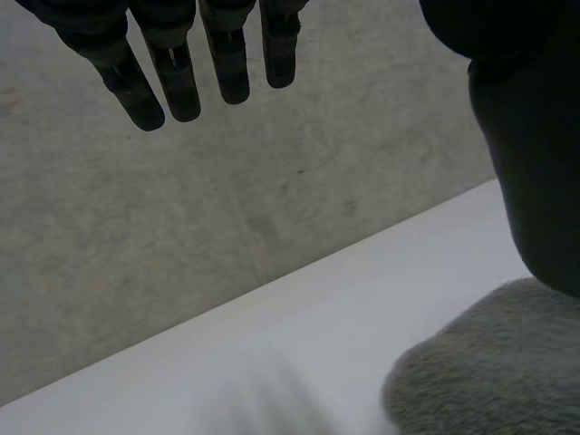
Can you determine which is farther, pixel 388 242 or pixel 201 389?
pixel 388 242

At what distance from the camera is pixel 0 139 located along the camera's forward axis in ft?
1.65

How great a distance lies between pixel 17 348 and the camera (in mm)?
520

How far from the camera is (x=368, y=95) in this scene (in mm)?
699

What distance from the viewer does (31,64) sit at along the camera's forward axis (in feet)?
1.67

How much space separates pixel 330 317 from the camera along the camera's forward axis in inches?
17.17

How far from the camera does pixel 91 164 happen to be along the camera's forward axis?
1.777 feet

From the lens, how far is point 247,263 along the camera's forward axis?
63.1cm

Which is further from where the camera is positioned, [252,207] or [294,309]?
[252,207]

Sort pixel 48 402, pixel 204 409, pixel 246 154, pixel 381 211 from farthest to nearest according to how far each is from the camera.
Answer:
pixel 381 211, pixel 246 154, pixel 48 402, pixel 204 409

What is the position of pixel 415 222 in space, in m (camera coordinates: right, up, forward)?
(0.247, -0.004, 0.703)

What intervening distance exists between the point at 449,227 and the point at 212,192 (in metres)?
0.41

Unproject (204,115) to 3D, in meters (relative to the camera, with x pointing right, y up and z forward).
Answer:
(-0.145, 0.176, 0.596)

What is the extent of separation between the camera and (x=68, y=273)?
537 mm

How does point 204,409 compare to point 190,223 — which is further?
point 190,223

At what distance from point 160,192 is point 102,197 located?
8.6 centimetres

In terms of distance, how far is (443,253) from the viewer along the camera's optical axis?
1.721 ft

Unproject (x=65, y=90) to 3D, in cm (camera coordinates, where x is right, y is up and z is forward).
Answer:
(-33.6, 19.5, 52.6)

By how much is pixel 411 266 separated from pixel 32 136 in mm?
582

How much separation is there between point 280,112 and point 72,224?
38.5 centimetres

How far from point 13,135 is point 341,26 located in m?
0.58

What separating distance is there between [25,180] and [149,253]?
0.666 feet

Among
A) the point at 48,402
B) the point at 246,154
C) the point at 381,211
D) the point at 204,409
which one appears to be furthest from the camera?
the point at 381,211
